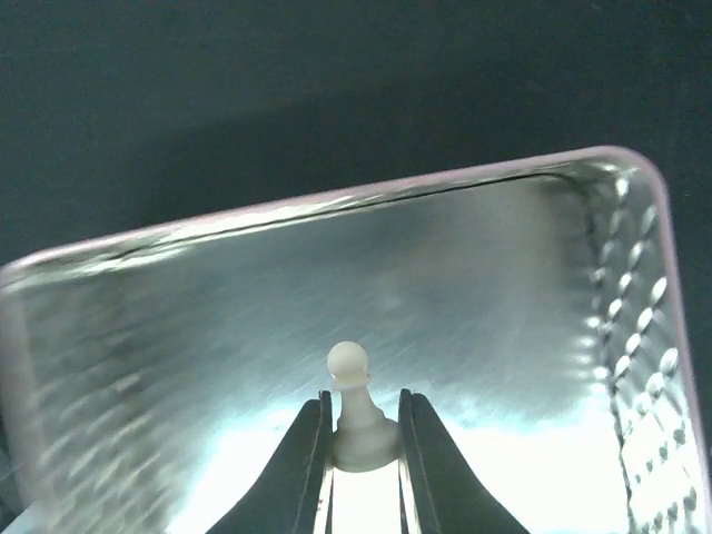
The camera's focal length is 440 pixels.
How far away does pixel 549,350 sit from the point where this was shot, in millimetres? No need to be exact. roughly 142 millimeters
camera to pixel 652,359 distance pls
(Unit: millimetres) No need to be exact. roughly 113 millimeters
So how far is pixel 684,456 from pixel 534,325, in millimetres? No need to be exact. roughly 51 millimeters
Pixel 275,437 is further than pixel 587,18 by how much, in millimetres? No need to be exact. roughly 24 millimeters
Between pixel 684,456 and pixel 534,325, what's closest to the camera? pixel 684,456
